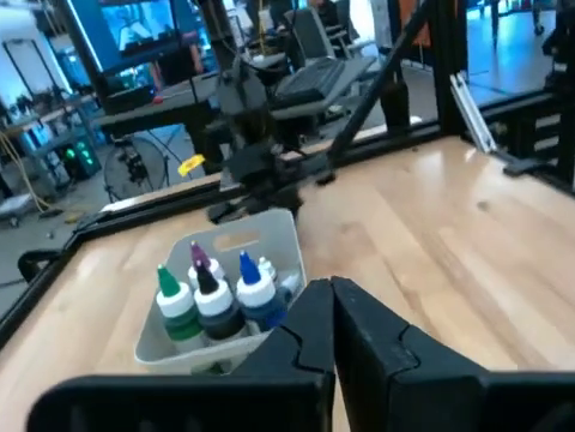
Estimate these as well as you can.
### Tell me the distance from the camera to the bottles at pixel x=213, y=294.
11.7 in

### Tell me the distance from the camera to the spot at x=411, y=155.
27.2 in

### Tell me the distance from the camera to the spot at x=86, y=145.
189.6 in

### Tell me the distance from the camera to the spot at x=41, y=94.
181.6 in

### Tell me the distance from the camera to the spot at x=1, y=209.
167.5 in

